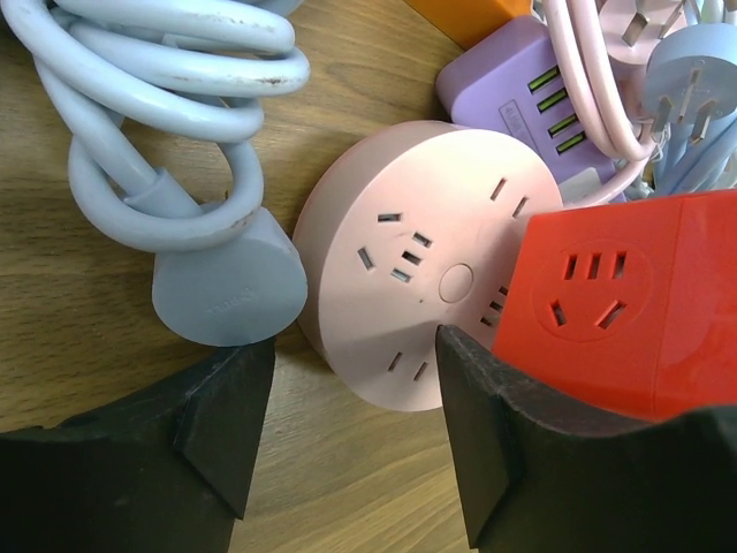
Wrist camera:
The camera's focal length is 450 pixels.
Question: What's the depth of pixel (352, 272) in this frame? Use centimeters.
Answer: 13.1 cm from the camera.

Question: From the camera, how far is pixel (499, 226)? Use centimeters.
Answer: The depth is 14.9 cm.

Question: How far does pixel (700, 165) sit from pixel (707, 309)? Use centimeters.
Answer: I get 17.8 cm.

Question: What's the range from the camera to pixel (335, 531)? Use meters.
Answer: It's roughly 0.181 m from the lens.

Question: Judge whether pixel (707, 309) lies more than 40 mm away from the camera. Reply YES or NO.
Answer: YES

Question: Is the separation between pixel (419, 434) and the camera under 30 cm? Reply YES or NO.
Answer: YES

